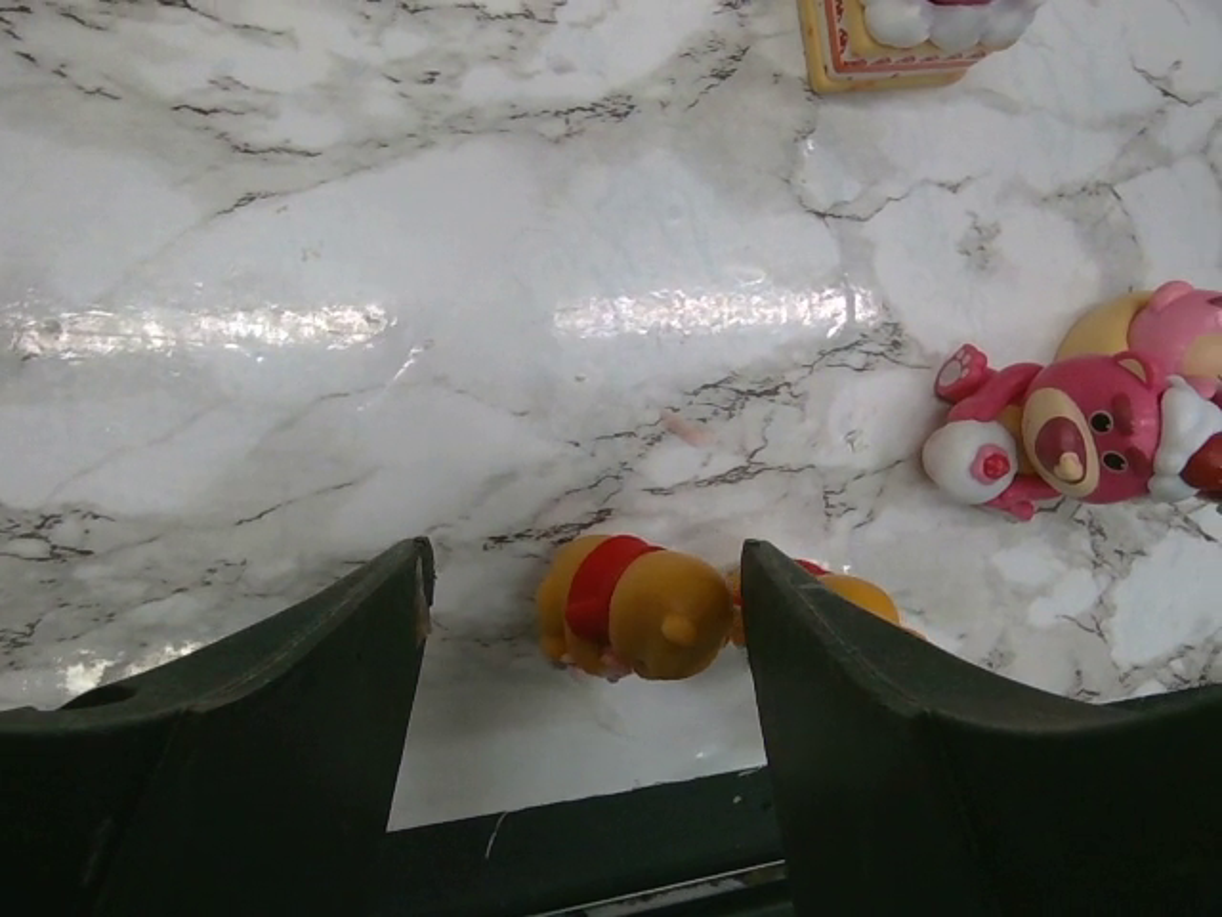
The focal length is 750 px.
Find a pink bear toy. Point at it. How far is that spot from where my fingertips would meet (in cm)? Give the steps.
Where the fingertips would meet: at (583, 562), depth ~ 14.9 cm
Pink bear toy: at (1083, 428), depth ~ 17.0 cm
Forward = object depth - fingertip depth = 17.0 - 14.9 = 2.1 cm
Right of the fingertips ~ 11.4 cm
Down from the fingertips ~ -2.8 cm
Total distance = sqrt(forward**2 + right**2 + down**2) = sqrt(2.1**2 + 11.4**2 + (-2.8)**2) = 11.9 cm
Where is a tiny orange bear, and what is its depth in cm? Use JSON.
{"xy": [625, 606], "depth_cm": 12.8}
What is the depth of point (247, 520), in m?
0.164
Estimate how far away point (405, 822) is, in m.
0.175
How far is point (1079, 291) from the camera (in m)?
0.225
